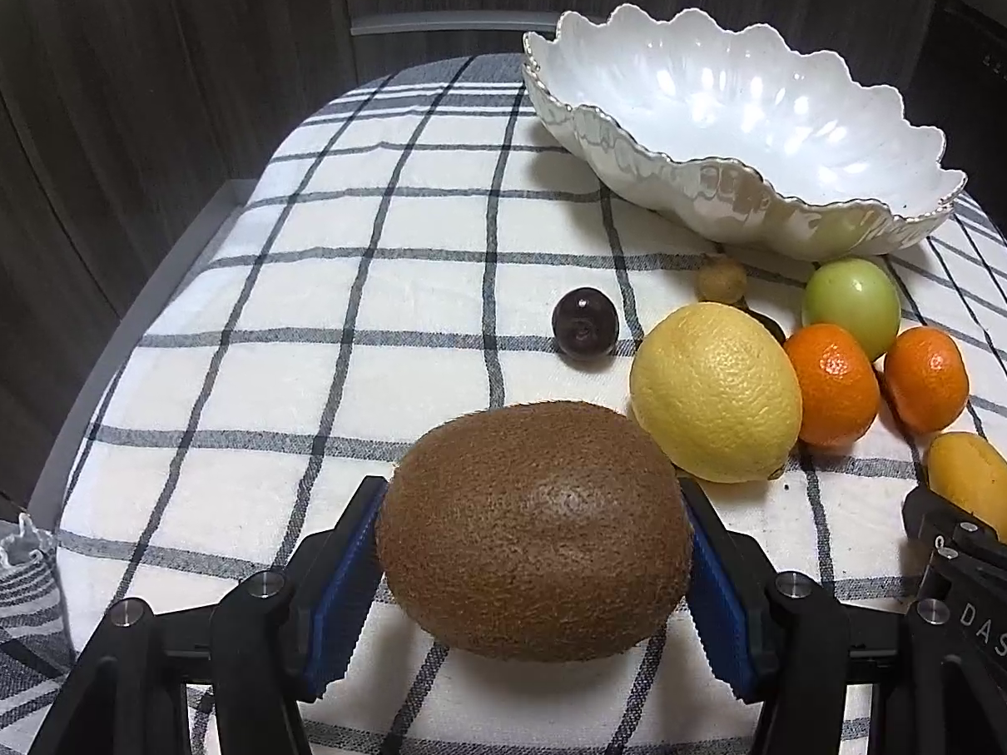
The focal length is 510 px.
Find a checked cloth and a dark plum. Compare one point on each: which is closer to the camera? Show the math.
Checked cloth: pixel (335, 305), depth ~ 22.0 cm
Dark plum: pixel (583, 325), depth ~ 19.2 cm
Comparison: 19.2 < 22.0
Answer: dark plum
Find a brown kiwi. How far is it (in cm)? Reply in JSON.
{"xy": [534, 537], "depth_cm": 7.6}
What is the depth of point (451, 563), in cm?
7.8
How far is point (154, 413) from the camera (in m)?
0.179
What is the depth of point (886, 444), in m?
0.179
